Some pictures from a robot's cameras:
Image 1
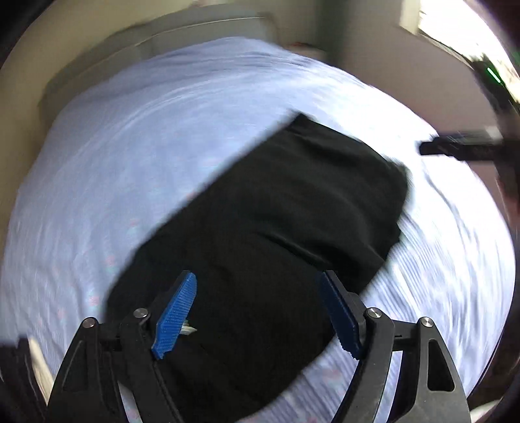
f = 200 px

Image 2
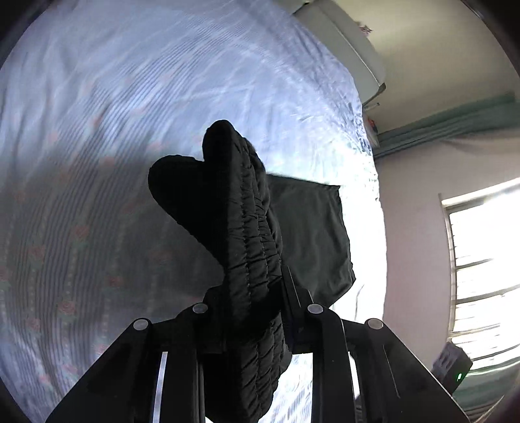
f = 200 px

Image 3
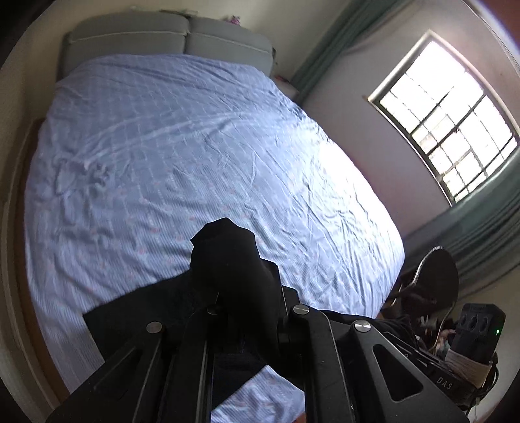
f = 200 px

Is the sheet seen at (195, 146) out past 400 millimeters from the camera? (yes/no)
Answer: yes
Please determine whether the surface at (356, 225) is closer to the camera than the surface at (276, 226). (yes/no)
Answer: no
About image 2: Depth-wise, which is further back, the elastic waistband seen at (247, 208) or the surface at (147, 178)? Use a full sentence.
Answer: Between the elastic waistband seen at (247, 208) and the surface at (147, 178), the greater distance from the camera belongs to the surface at (147, 178).
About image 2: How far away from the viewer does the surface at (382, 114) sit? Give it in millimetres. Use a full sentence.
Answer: The range from the camera to the surface at (382, 114) is 1536 millimeters.
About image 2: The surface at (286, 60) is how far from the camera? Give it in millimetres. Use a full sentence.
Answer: The distance from the camera to the surface at (286, 60) is 535 millimeters.
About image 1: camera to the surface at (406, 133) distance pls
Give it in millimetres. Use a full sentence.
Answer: The distance from the camera to the surface at (406, 133) is 388 millimeters.
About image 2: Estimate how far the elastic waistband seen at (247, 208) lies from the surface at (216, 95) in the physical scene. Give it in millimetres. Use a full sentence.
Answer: Taking depth into account, the surface at (216, 95) and the elastic waistband seen at (247, 208) are 289 millimeters apart.
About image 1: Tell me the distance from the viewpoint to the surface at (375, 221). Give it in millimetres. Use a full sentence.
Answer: Measured from the camera, the surface at (375, 221) is 240 millimeters away.
